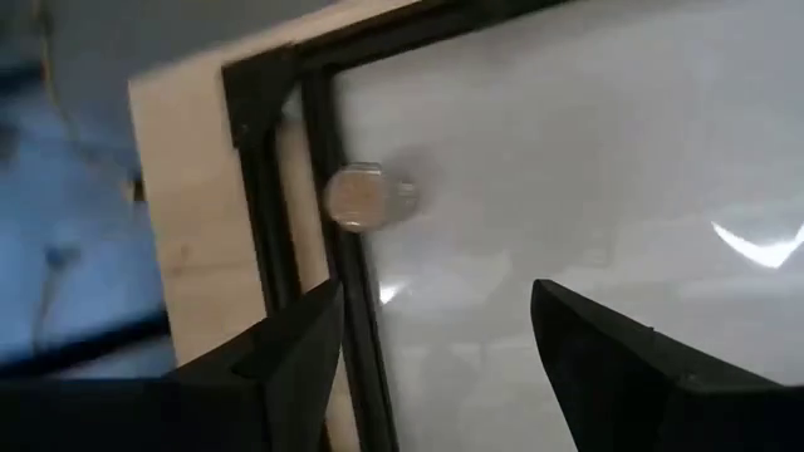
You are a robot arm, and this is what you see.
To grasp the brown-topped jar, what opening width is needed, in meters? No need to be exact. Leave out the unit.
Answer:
0.04
